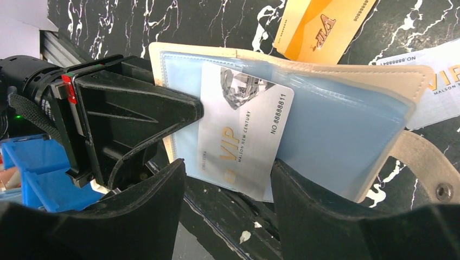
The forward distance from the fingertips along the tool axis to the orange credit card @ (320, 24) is 14.4 centimeters.
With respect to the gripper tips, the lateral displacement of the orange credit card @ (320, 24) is 9.1 centimeters right.
